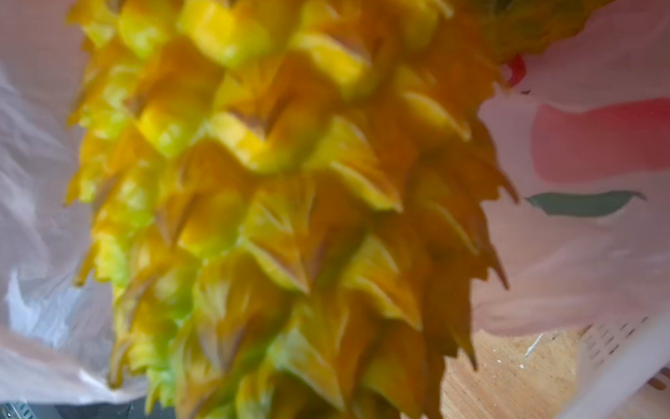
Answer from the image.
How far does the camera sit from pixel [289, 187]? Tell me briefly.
From the viewpoint of this photo, pixel [289, 187] is 6.0 centimetres away.

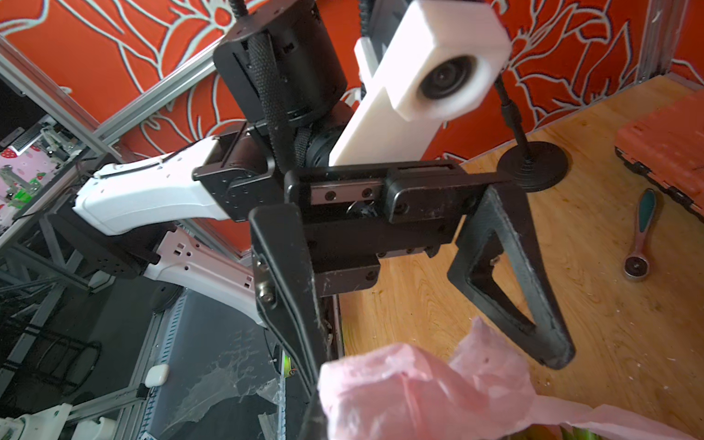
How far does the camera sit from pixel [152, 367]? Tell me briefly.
From the viewpoint of this photo, pixel [152, 367] is 71.9 centimetres away.

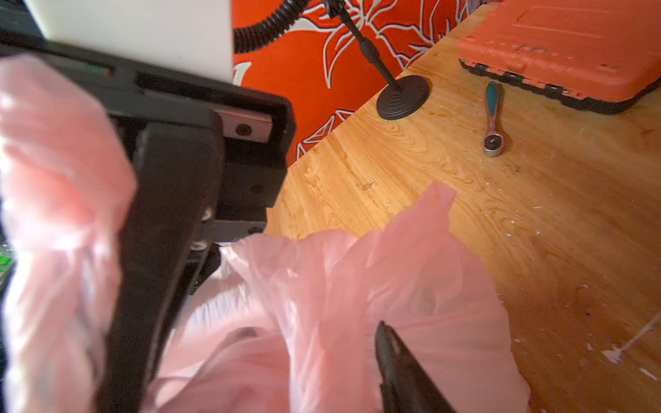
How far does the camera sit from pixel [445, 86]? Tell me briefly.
From the viewpoint of this photo, pixel [445, 86] is 52.1 centimetres away.

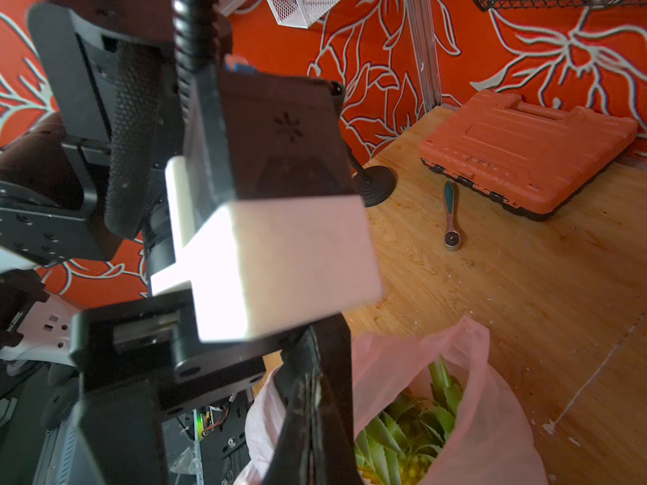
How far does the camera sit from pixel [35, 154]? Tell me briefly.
From the viewpoint of this photo, pixel [35, 154] is 13.5 centimetres away.

